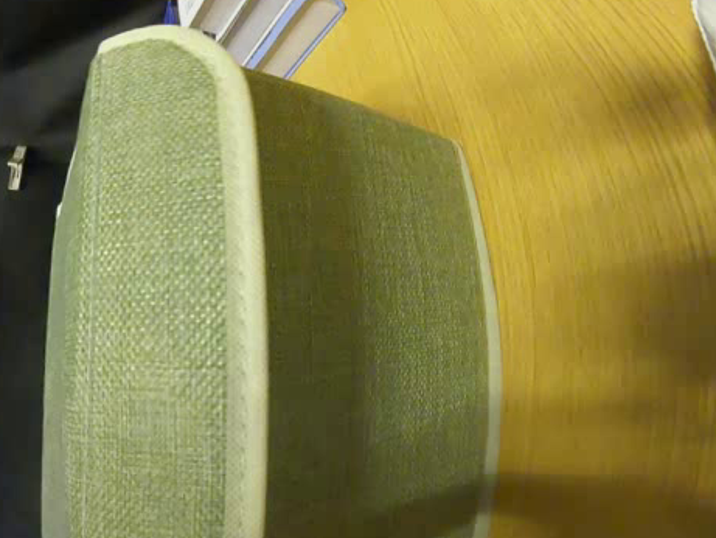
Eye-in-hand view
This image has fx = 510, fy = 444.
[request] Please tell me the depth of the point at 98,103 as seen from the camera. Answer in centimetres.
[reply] Around 12.5 centimetres.
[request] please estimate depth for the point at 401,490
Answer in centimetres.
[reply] It's roughly 17.9 centimetres from the lens.
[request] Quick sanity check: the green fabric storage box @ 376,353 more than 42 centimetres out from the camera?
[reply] nope
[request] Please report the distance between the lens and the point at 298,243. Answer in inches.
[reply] Maybe 6.9 inches.
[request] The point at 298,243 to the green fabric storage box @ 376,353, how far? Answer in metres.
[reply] My estimate is 0.053 metres.
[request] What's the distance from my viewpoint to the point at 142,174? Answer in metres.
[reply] Looks like 0.118 metres.
